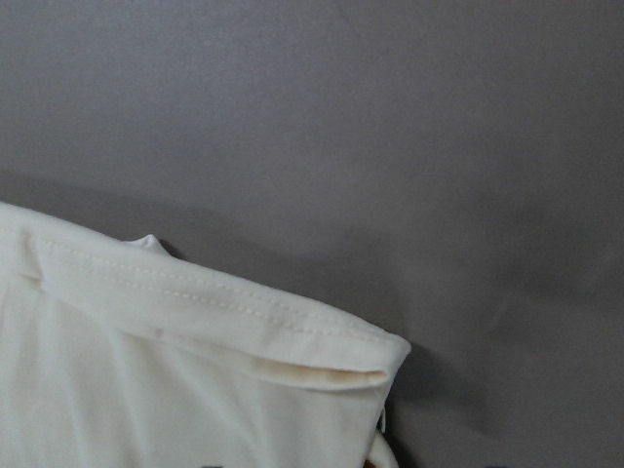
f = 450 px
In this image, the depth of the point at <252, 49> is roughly 172mm.
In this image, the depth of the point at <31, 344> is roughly 203mm.
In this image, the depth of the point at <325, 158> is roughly 167mm.
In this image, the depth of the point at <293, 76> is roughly 168mm.
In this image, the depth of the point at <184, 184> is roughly 184mm.
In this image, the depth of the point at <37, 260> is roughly 194mm.
